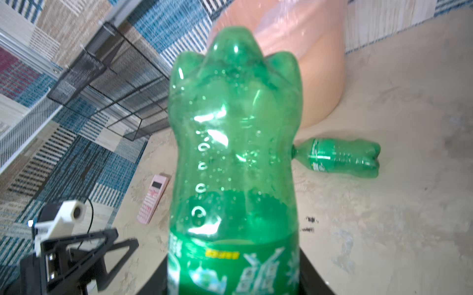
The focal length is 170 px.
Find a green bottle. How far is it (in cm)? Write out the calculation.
Pixel: (326, 155)
Endpoints: (334, 172), (338, 139)
Size in pixels = sqrt((338 - 334)**2 + (172 - 139)**2) = 33 px
True size ~ 5.6 cm
Depth = focal length * true size / size in pixels = 170 * 5.6 / 33 = 28.8 cm
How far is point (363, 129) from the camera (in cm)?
33.3
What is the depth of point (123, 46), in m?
0.497
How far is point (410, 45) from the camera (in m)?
0.368
